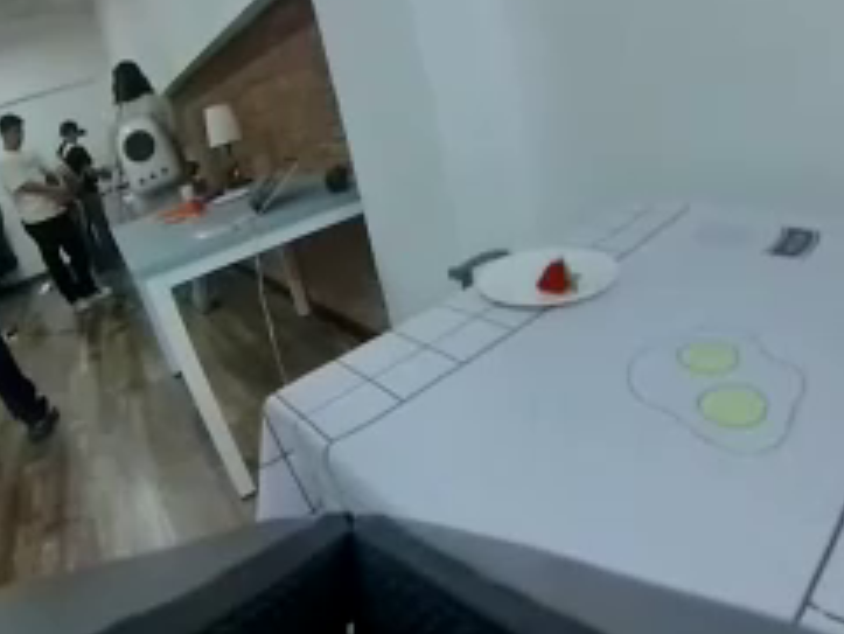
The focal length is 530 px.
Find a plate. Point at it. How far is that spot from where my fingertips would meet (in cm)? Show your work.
Where the fingertips would meet: at (329, 495), depth: about 10.7 cm
Plate: at (506, 281), depth: about 58.3 cm
Forward = object depth - fingertip depth = 58.3 - 10.7 = 47.6 cm
Right of the fingertips: about 16.9 cm
Down from the fingertips: about -1.4 cm
Straight-line distance = sqrt(forward^2 + right^2 + down^2) = sqrt(47.6^2 + 16.9^2 + (-1.4)^2) = 50.5 cm
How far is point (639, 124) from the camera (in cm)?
83.7
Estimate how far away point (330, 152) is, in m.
1.942
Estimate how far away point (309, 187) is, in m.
1.676
